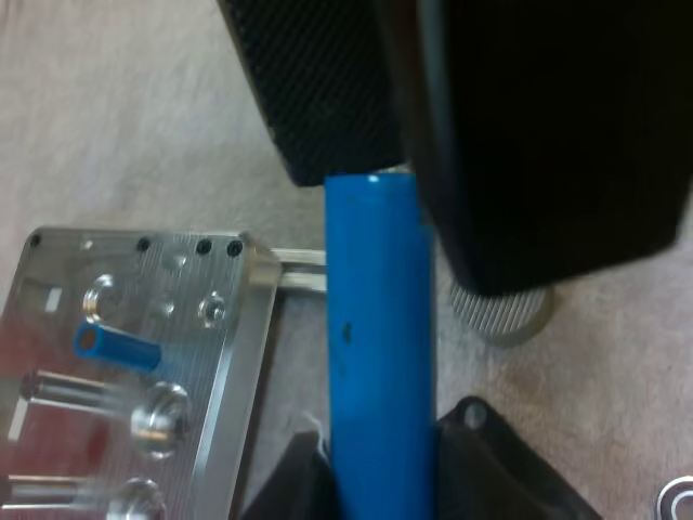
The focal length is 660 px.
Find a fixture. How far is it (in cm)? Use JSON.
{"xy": [164, 325], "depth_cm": 37.1}
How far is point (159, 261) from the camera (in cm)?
38.7
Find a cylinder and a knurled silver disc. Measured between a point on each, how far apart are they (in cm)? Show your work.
Cylinder: pixel (379, 358), depth ≈ 8.1 cm
Knurled silver disc: pixel (499, 314), depth ≈ 32.6 cm
Difference in the image plane ≈ 6.7 cm
Depth difference = 32.6 - 8.1 = 24.5 cm
Straight-line distance = √(difference in the image plane² + depth difference²) = √(6.7² + 24.5²) = 25.4 cm
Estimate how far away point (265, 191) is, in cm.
44.3
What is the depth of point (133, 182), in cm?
49.5
